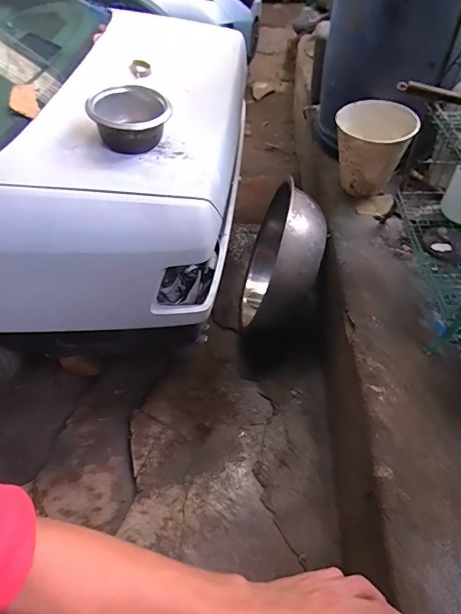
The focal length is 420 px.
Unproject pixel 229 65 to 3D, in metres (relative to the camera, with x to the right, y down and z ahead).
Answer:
(-0.005, -0.873, 1.507)

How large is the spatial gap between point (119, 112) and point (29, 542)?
3.455 ft

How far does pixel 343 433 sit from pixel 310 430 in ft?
0.411

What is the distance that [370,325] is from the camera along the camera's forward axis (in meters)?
1.206

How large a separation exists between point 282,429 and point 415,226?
0.834 m

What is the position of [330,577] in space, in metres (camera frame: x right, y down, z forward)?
(0.097, 0.263, 0.405)

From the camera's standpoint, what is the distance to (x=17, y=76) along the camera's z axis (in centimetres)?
210.6

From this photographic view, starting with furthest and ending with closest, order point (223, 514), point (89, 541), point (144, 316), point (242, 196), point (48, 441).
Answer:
point (242, 196), point (48, 441), point (223, 514), point (144, 316), point (89, 541)

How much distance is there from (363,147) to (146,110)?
2.376ft

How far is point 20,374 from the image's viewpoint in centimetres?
168.4

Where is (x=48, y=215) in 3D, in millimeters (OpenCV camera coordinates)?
(-447, -224, 1022)

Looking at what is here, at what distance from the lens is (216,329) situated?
179.8cm

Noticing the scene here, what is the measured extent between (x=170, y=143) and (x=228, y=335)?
86.3 centimetres

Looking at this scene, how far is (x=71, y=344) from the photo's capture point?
1.394 meters

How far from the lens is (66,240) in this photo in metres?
1.040

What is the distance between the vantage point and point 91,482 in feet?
4.701

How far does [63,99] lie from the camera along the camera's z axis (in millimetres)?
1227

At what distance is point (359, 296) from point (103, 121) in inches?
34.09

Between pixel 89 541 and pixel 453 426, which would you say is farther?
pixel 453 426

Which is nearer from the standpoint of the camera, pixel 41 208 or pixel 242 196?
pixel 41 208

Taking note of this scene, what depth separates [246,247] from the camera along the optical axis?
2.111m

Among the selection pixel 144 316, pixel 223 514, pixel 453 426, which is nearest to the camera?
pixel 453 426

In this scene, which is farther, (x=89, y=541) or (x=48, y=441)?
(x=48, y=441)
